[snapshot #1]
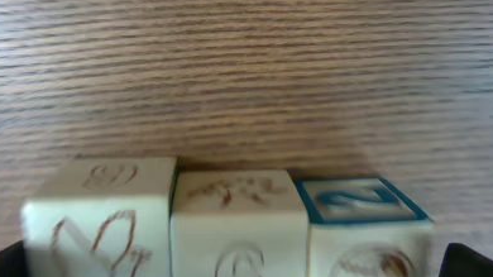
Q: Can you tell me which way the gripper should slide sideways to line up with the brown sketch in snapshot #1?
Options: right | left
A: left
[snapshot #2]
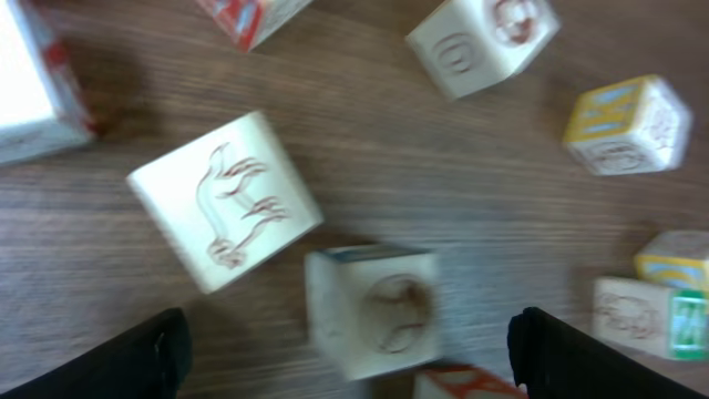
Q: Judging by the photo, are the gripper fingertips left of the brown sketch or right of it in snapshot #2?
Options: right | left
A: right
